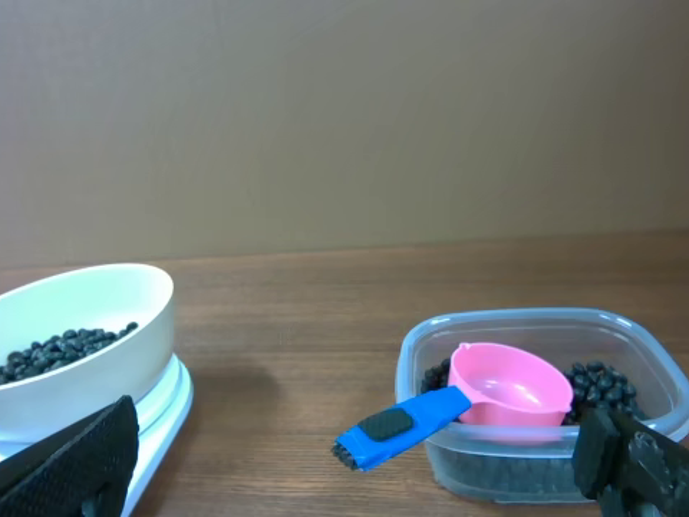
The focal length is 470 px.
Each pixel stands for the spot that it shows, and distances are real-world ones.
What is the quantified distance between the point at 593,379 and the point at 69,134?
670mm

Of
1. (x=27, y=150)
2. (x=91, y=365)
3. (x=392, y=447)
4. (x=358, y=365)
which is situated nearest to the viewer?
(x=392, y=447)

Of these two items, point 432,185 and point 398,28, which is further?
point 432,185

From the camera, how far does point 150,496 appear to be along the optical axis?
0.316 metres

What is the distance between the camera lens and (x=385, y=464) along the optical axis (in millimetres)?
313

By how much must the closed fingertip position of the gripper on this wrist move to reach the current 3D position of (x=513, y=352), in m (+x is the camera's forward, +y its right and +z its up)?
(0.216, 0.111, -0.029)

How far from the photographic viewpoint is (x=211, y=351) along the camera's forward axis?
46.1 centimetres

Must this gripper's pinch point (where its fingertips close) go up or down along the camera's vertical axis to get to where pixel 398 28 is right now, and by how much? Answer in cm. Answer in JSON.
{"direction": "up", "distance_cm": 29.4}

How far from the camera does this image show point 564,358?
319 mm

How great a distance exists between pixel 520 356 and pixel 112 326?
34.9 centimetres

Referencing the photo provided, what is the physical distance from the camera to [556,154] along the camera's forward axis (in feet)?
1.829

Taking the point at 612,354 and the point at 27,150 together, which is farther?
the point at 27,150

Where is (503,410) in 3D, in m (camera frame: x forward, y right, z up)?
(0.250, 0.087, -0.083)

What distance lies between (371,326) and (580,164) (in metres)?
0.335

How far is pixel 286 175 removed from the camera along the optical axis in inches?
24.19

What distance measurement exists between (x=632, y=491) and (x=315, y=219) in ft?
1.881

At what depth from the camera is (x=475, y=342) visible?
32.7cm

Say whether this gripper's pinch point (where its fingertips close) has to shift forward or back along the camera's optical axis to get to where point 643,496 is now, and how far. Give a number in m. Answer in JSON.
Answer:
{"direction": "back", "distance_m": 0.020}

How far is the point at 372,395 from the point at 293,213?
0.326 metres

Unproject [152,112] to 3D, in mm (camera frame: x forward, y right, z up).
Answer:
(600, -243, 186)

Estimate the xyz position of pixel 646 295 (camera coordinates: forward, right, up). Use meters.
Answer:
(0.451, 0.303, -0.037)

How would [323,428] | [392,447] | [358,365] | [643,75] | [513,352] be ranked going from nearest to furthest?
[392,447] < [513,352] < [323,428] < [358,365] < [643,75]

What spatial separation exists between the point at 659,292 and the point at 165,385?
46.8 centimetres

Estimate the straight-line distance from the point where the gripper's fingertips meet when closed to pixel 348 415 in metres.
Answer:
0.279

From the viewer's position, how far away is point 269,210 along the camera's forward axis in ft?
2.098

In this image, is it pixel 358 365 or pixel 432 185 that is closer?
pixel 358 365

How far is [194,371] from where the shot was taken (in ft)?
1.430
